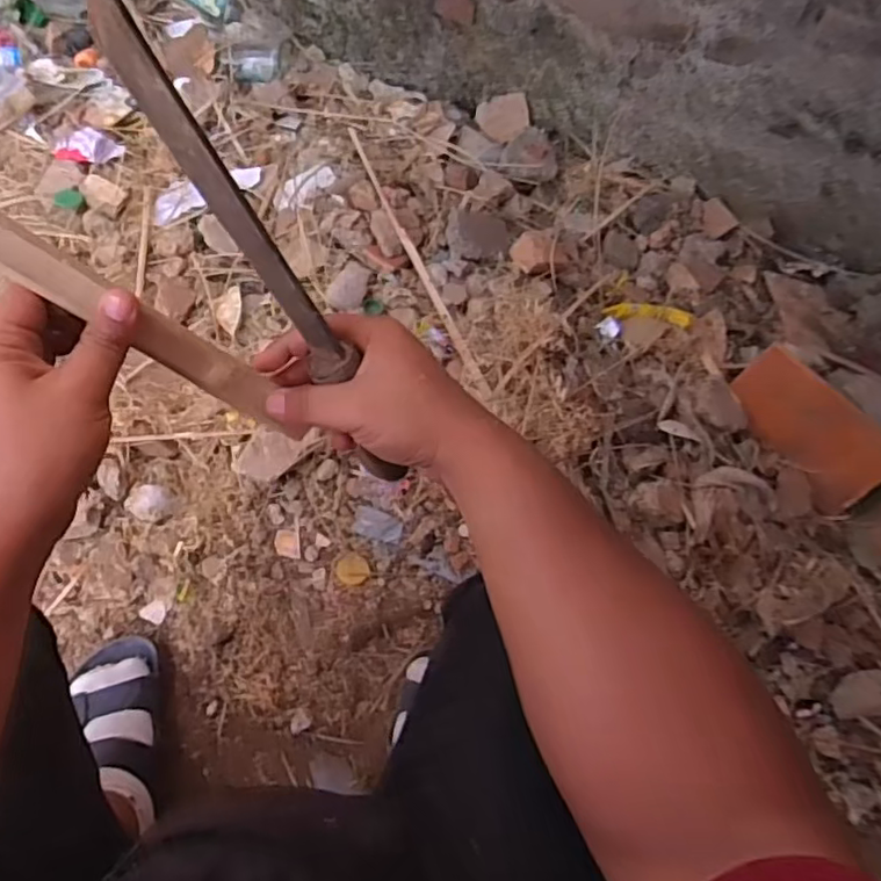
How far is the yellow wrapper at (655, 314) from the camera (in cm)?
102.4
